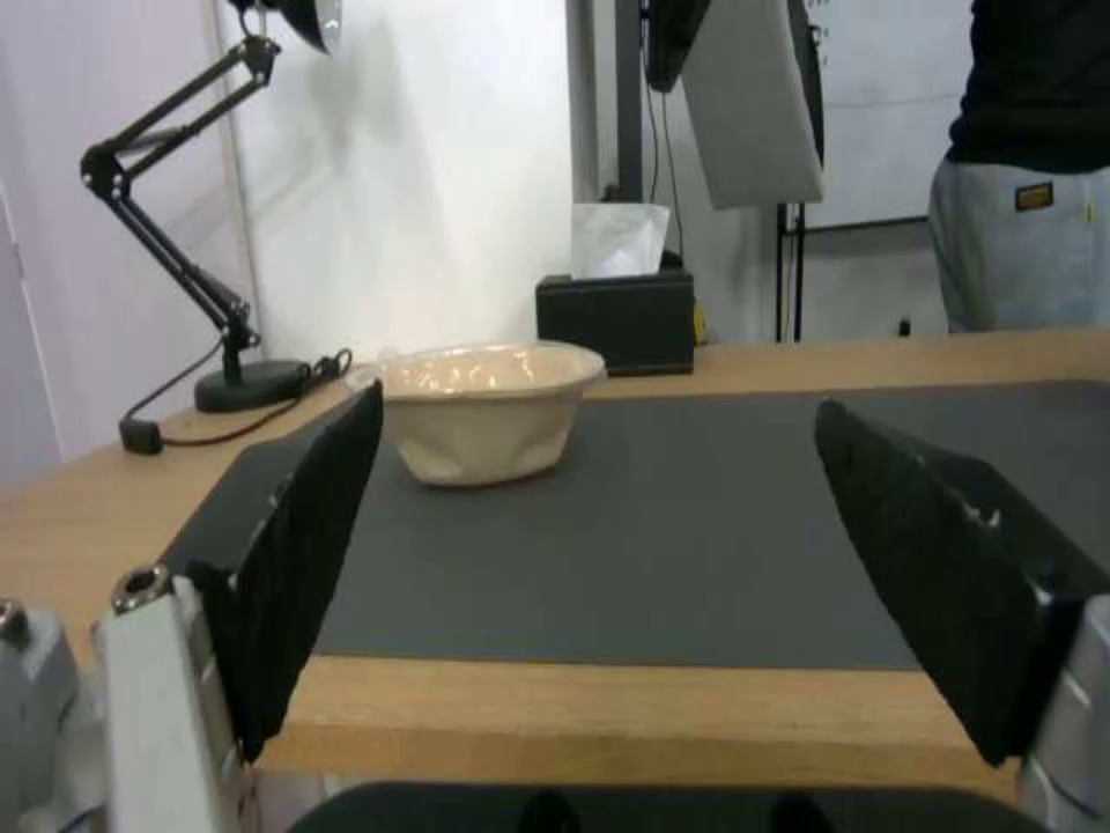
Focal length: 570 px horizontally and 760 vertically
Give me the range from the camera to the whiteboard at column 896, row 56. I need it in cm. 244.2 centimetres
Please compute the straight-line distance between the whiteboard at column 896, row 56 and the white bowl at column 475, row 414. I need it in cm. 281.7 centimetres
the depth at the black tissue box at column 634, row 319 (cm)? 70.6 centimetres
